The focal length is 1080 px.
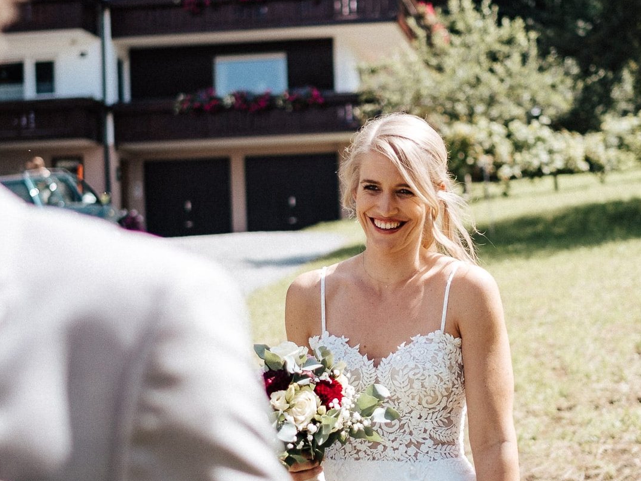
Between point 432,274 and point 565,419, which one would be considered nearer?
point 432,274

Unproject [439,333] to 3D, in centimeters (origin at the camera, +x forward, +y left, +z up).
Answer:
(387, -43, -33)

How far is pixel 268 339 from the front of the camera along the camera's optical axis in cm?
1128

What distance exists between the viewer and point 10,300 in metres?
1.37

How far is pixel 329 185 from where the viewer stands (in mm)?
31494

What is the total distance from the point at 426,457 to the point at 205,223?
2897 centimetres

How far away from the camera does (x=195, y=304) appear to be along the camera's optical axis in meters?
1.34

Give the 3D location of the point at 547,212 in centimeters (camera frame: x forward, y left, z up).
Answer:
(2173, -463, 56)

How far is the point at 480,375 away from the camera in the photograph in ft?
12.2

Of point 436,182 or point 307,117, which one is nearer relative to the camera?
point 436,182

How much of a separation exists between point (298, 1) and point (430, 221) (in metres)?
26.8

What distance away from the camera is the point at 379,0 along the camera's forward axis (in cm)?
2993

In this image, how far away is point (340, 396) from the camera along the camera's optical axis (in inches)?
148

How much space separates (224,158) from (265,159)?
1309 millimetres

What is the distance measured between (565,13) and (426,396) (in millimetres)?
38803

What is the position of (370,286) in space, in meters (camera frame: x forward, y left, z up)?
(4.17, -0.19, -0.18)

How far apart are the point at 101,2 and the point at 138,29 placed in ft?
4.07

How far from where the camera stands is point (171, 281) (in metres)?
1.36

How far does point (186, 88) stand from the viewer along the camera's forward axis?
31.9 meters

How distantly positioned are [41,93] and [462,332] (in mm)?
29812

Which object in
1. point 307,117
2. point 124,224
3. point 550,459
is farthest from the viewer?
point 307,117

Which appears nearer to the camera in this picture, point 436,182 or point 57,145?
point 436,182

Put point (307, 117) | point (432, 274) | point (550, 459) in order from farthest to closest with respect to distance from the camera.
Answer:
1. point (307, 117)
2. point (550, 459)
3. point (432, 274)
